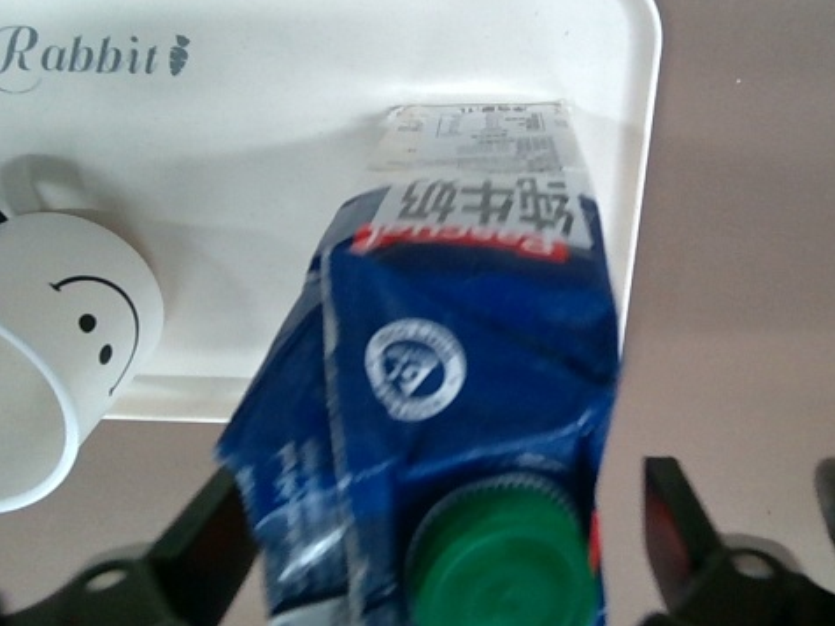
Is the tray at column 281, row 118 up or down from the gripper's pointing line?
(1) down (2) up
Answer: 2
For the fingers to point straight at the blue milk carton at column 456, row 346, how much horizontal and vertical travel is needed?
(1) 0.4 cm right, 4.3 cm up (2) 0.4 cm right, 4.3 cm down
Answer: 1
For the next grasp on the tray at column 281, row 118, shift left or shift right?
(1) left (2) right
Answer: 1
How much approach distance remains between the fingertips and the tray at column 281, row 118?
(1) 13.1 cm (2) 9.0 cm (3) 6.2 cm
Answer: 1
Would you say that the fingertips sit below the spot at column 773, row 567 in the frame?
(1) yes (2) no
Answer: 2
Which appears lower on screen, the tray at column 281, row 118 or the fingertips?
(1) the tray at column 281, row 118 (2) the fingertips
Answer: 2
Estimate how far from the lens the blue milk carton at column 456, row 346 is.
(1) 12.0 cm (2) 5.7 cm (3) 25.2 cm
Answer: 1
